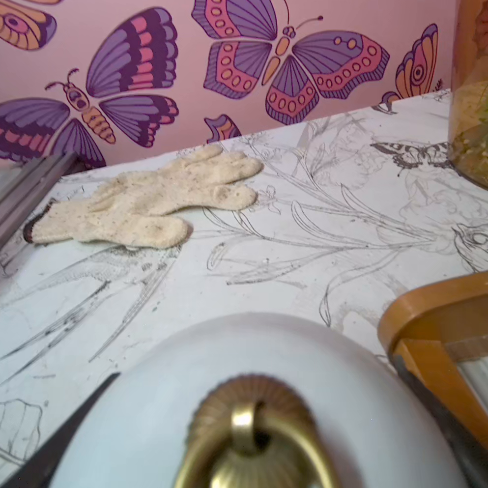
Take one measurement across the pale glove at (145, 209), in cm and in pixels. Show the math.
Real span ~ 19.5 cm
Opposite edges: (46, 242), (252, 175)
Span in pixels = sqrt((252 - 46)**2 + (242 - 175)**2) = 217 px
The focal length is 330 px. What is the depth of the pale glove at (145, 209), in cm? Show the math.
Distance from the camera = focal length * real span / span in pixels = 330 * 19.5 / 217 = 29.7 cm
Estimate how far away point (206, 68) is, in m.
0.458
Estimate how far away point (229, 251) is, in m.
0.245
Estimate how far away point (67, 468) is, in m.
0.061
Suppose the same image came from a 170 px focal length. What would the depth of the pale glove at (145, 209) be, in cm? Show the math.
Distance from the camera = focal length * real span / span in pixels = 170 * 19.5 / 217 = 15.3 cm
